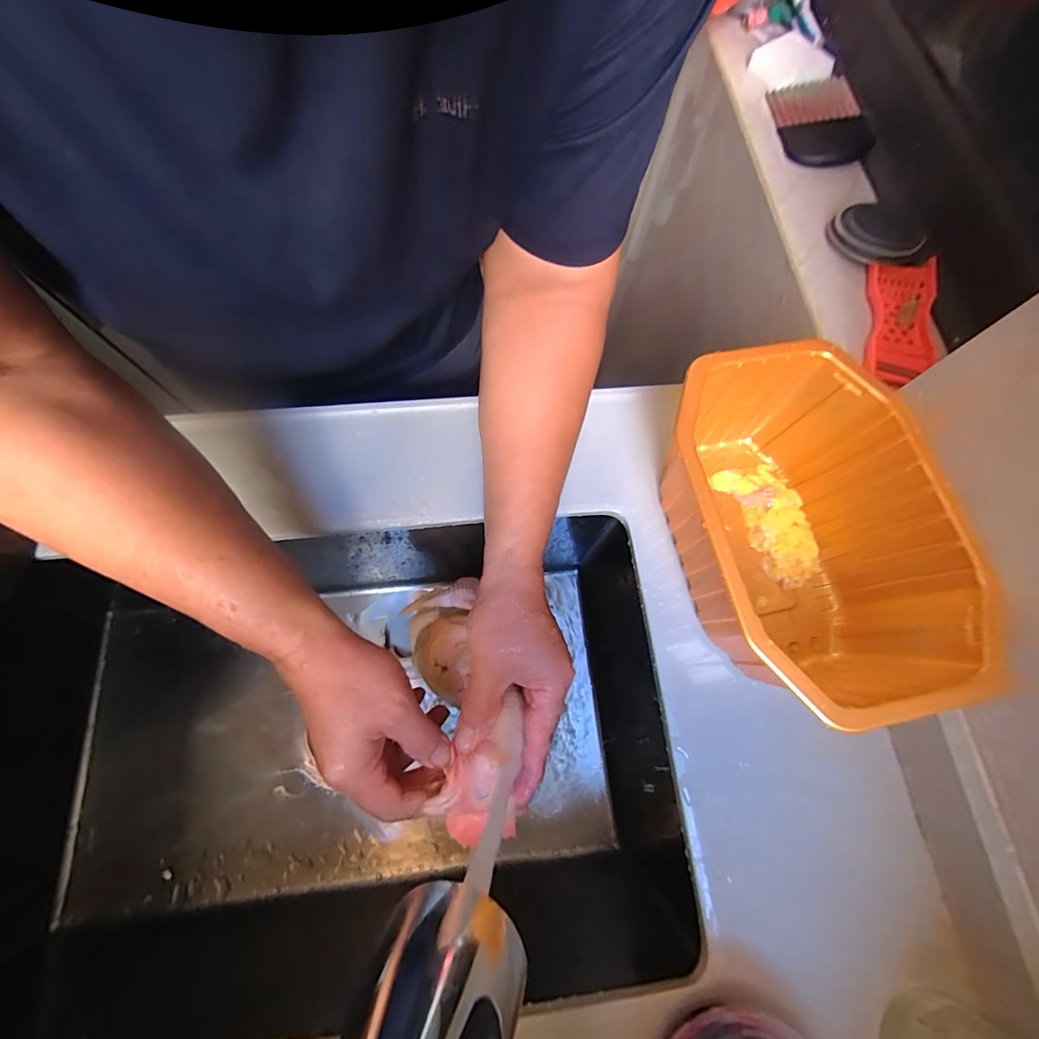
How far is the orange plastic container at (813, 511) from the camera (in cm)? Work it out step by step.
Edges: (762, 346), (890, 726)
Physical span ≈ 31.0 cm
Span in the image = √((890 − 762)² + (726 − 346)²) = 401 px
Focal length ≈ 450 px
Depth = focal length × physical span / span in the image = 450 × 31.0 / 401 = 34.8 cm
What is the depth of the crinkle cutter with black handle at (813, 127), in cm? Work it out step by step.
Edges: (807, 82), (835, 167)
Physical span ≈ 9.9 cm
Span in the image = √((835 − 807)² + (167 − 82)²) = 89 px
Depth = focal length × physical span / span in the image = 450 × 9.9 / 89 = 50.1 cm
